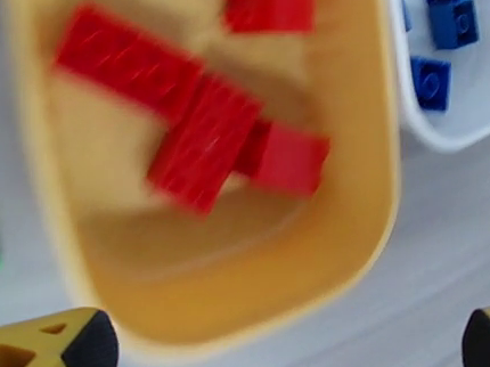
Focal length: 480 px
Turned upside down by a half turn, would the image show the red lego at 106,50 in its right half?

yes

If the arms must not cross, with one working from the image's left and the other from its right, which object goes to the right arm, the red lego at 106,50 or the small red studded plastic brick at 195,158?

the small red studded plastic brick

